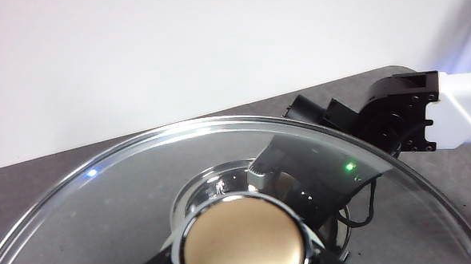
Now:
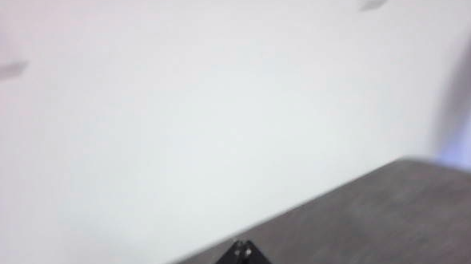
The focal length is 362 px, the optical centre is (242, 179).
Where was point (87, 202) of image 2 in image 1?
[77, 50]
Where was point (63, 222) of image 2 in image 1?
[53, 64]
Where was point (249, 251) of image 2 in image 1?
on the gripper
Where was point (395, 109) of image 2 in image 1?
[403, 12]
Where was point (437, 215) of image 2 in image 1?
hidden
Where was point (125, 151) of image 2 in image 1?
[119, 2]
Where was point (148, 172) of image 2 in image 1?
[140, 30]
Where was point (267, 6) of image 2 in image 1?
out of view
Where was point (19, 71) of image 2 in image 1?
out of view
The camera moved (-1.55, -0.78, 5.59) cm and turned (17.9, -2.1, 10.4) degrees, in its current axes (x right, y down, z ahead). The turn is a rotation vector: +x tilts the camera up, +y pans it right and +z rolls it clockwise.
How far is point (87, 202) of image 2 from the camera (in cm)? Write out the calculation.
Same point in image 1: (77, 50)
Lens distortion: small
With the camera's turn undone = (77, 50) rotated by (-17.9, 2.1, -10.4) degrees = (91, 197)
Shift in y = 197 - 202 = -5 px, too small to triangulate
Depth by eye ≈ 68.7 cm
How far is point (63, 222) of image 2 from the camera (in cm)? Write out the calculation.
Same point in image 1: (53, 64)
Lens distortion: small
With the camera's turn undone = (53, 64) rotated by (-17.9, 2.1, -10.4) degrees = (69, 214)
Shift in y = 214 - 222 = -8 px, too small to triangulate
Depth by eye ≈ 67.6 cm
